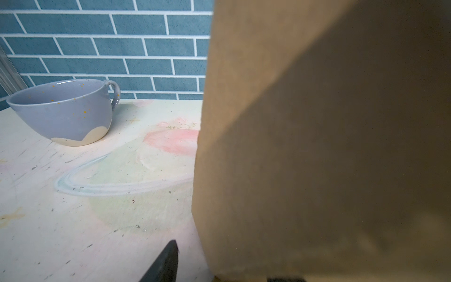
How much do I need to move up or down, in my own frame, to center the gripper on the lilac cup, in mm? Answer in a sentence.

It's 30 mm up.

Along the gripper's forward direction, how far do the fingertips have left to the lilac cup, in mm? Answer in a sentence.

I'd say 160 mm.

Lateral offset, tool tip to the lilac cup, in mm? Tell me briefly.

Estimate: 222 mm left.

